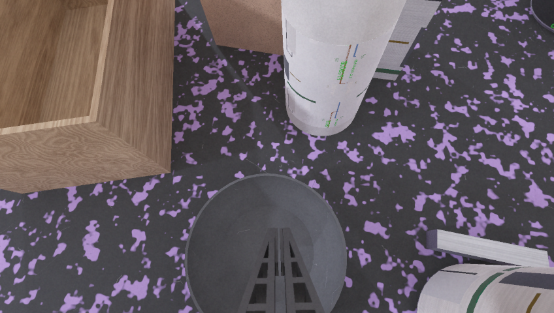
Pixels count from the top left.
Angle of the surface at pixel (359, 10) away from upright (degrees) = 28
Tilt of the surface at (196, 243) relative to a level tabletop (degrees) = 67
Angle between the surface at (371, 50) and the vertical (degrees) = 0
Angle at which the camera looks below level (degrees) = 68
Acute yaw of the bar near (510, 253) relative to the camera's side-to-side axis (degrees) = 12
